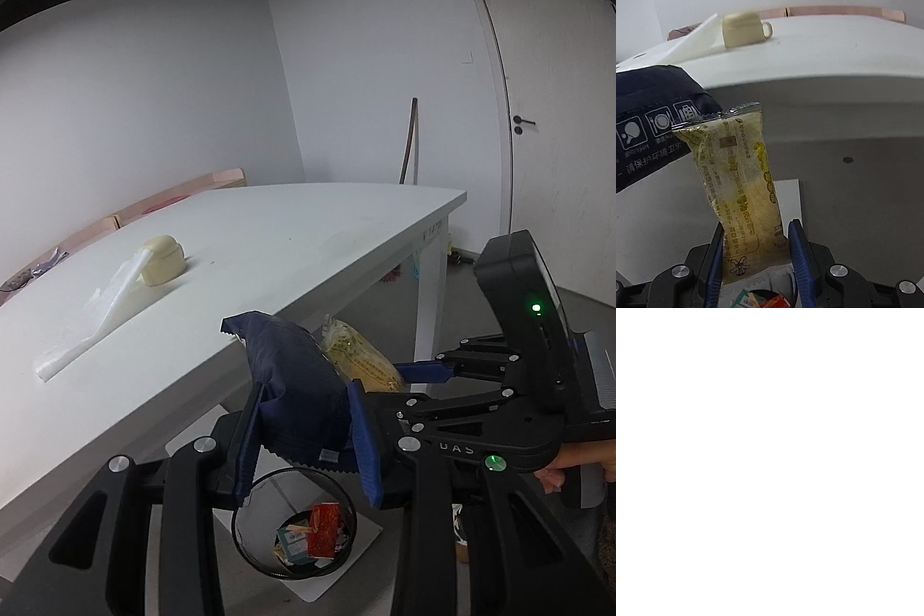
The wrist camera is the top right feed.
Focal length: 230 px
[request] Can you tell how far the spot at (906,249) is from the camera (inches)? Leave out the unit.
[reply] 30
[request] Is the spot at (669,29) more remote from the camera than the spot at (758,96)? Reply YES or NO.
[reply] YES
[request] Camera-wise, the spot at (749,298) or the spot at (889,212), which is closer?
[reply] spot at (749,298)
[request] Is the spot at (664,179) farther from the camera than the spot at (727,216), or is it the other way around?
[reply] spot at (664,179)
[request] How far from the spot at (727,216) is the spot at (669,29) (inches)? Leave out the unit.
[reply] 81
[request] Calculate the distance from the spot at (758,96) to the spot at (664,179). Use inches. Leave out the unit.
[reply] 51
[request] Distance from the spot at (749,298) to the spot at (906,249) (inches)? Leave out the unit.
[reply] 25
